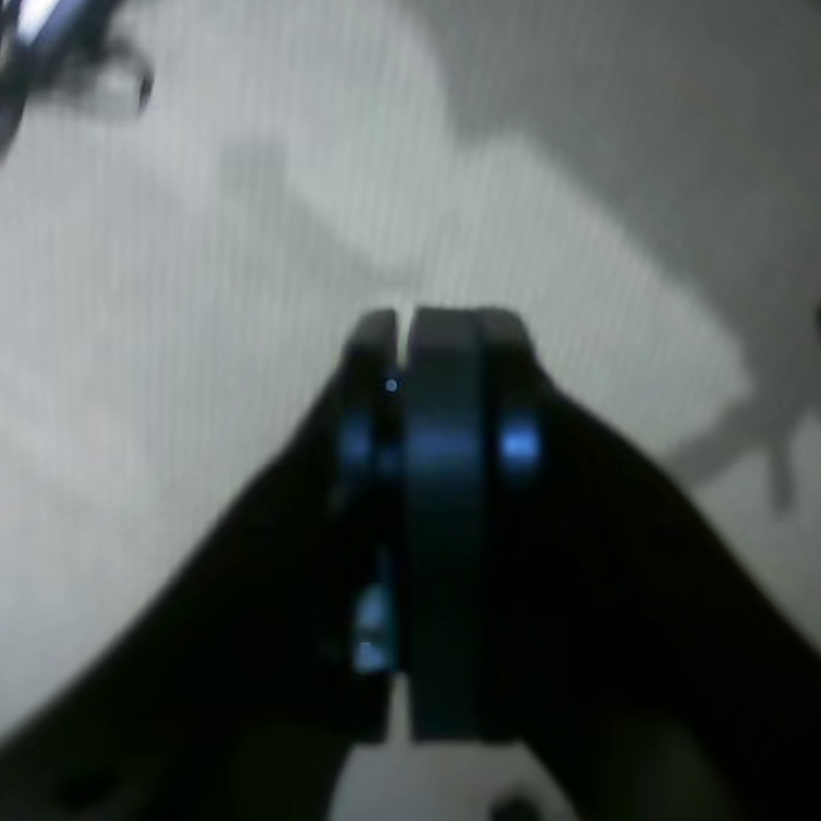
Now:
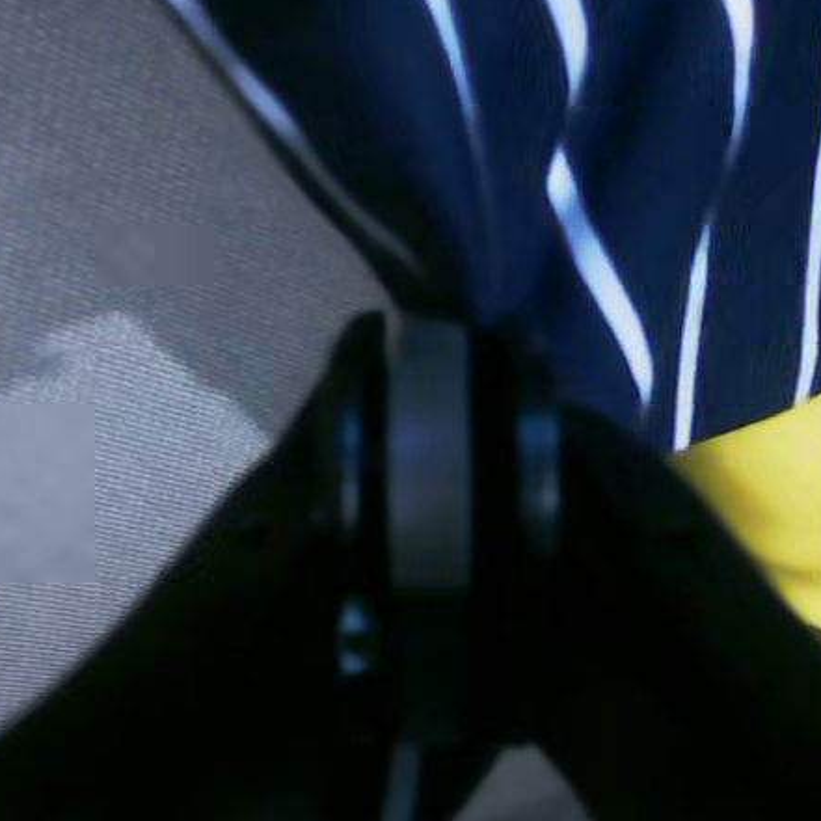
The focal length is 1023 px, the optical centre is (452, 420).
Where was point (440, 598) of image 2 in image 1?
on the gripper
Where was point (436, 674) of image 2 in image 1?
on the gripper
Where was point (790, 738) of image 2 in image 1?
on the gripper
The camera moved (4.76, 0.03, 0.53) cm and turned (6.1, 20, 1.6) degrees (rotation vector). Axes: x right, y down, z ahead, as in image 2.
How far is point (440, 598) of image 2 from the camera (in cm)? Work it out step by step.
Match in image 1: it moves with the camera, so can't triangulate
Estimated depth ≈ 9.4 cm
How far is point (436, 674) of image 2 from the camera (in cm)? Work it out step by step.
Match in image 1: it moves with the camera, so can't triangulate
Estimated depth ≈ 9.7 cm
